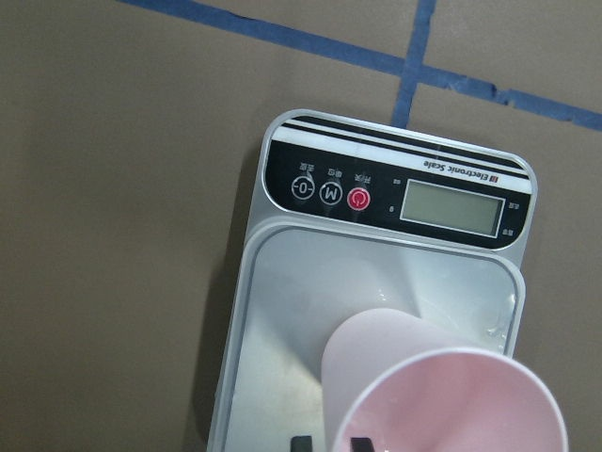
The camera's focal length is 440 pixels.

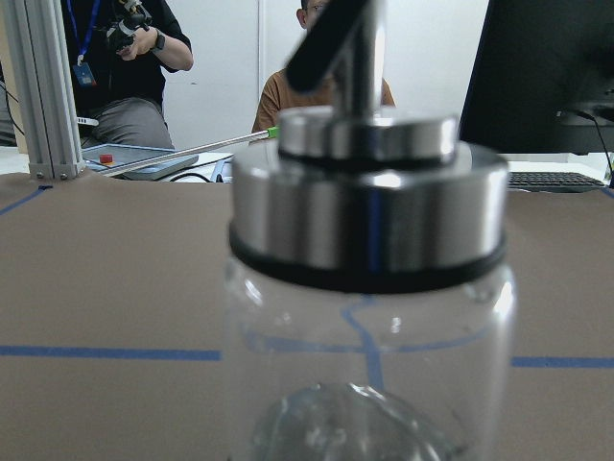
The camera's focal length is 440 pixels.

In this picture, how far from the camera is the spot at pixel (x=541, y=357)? about 29.7 centimetres
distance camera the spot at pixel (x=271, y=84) about 159.0 centimetres
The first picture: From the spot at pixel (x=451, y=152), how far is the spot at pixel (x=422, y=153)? about 1.5 centimetres
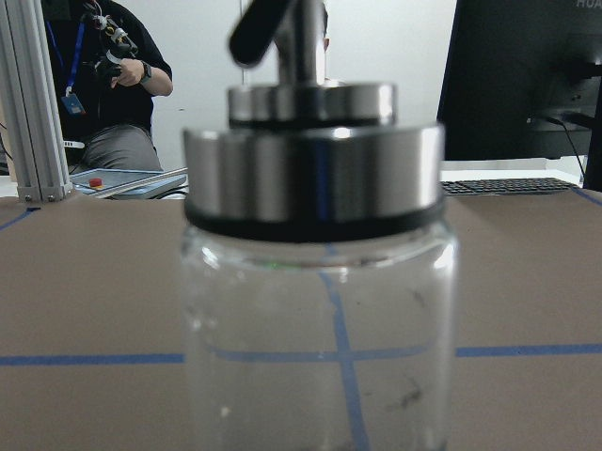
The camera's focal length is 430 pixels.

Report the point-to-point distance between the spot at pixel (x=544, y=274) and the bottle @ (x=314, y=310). about 32.3 centimetres
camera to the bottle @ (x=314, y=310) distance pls about 17.3 centimetres
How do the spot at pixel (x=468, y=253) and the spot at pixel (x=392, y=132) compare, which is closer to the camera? the spot at pixel (x=392, y=132)
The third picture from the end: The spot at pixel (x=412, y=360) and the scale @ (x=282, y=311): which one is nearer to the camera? the spot at pixel (x=412, y=360)
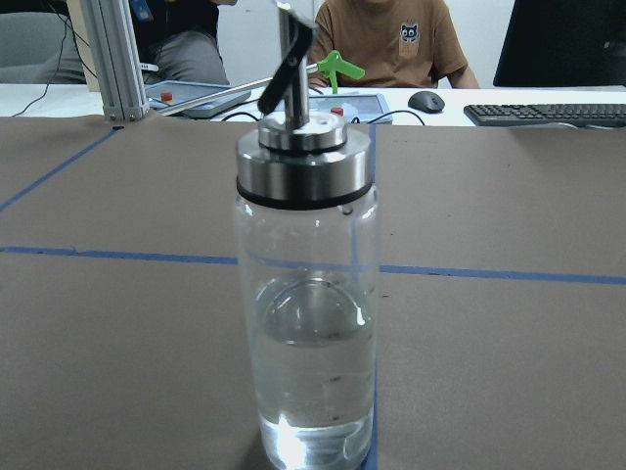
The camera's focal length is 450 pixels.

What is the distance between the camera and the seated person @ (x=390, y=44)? about 154.1 centimetres
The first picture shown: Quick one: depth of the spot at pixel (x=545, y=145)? about 25.2 centimetres
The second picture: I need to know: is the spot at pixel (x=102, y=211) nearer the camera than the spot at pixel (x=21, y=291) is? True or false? false
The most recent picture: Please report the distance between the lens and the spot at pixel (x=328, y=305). about 17.3 centimetres
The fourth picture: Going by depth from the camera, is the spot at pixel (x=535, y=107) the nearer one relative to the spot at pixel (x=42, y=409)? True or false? false
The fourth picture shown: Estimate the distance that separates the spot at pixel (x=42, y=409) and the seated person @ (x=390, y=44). about 154.0 centimetres
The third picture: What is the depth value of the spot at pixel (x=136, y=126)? about 160.2 centimetres
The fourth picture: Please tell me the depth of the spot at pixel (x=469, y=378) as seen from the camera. about 28.1 centimetres
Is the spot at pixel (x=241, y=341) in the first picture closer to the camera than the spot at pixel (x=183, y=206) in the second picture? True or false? true
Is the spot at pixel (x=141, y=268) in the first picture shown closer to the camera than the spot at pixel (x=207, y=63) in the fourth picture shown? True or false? true
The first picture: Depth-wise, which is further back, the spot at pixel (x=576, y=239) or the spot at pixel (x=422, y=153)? the spot at pixel (x=576, y=239)
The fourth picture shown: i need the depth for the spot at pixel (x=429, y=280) about 36.8 centimetres
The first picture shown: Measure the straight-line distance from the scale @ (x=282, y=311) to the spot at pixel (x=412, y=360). about 8.4 centimetres
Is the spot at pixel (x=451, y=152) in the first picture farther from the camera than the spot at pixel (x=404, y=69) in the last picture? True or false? false
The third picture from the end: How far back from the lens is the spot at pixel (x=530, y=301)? about 36.8 centimetres
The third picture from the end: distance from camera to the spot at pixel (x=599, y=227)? about 54.0 centimetres
